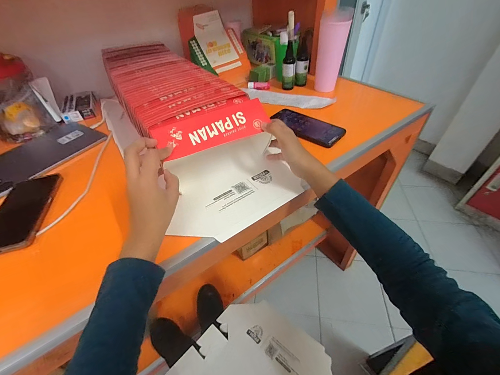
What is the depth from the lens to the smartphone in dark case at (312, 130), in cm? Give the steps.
Edges: (271, 116), (339, 140)
Real span across the line of sight: about 16.9 cm
Span in the image = sqrt((339 - 271)^2 + (140 - 116)^2) = 72 px
Focal length: about 230 px
Distance from the camera = focal length * real span / span in the image = 230 * 16.9 / 72 = 54.0 cm
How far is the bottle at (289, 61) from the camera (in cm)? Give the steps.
Edges: (289, 39), (287, 90)
Real span across the line of sight: about 14.8 cm
Span in the image = sqrt((289 - 287)^2 + (90 - 39)^2) = 51 px
Distance from the camera = focal length * real span / span in the image = 230 * 14.8 / 51 = 66.7 cm
